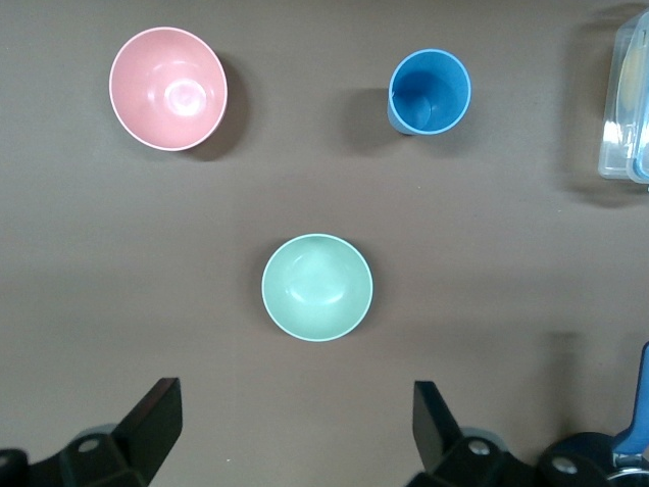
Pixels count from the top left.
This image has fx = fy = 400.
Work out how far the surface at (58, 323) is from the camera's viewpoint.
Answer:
0.551 meters
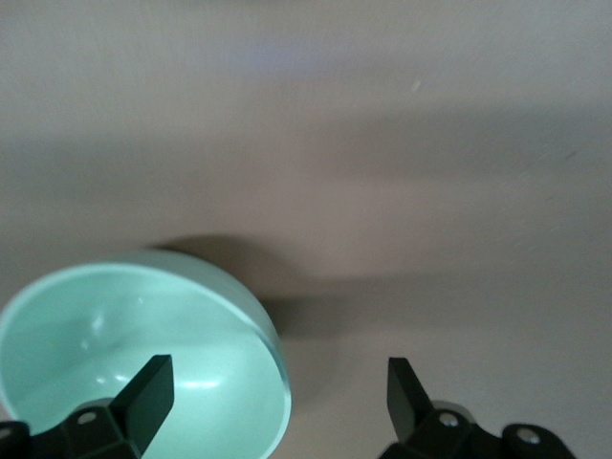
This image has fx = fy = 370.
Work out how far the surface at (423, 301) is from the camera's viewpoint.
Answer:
0.212 meters
